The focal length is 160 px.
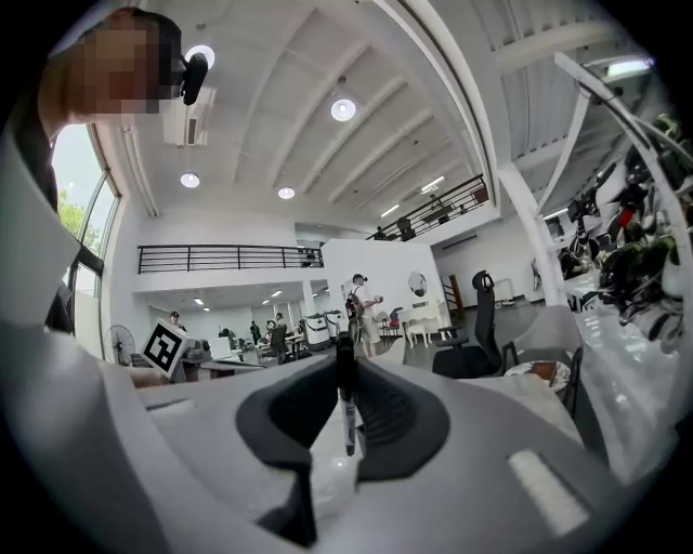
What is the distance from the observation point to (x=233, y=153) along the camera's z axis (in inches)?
150.17

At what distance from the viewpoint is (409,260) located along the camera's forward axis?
380.8 cm

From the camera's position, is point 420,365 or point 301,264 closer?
point 420,365

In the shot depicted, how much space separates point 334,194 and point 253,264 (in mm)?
4829

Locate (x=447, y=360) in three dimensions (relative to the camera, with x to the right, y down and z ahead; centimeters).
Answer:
(95.8, 80.6, 130.5)

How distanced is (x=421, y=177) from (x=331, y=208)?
4.620 m

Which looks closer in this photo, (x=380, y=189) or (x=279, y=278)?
(x=279, y=278)

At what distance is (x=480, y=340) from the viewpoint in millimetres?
1137

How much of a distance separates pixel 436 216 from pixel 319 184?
196.08 inches

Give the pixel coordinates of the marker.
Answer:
(343, 403)

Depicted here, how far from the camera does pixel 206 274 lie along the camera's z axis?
12.445 feet

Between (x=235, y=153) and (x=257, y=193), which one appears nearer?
(x=235, y=153)

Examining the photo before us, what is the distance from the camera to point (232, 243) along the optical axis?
471.9cm

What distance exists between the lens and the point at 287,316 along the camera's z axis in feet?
25.470

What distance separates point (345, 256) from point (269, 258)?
269.1cm

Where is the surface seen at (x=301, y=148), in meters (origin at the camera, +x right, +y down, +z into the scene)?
(-1.582, -4.447, 4.710)

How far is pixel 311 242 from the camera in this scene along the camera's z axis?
7.362 meters

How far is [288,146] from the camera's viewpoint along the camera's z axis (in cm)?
427.7
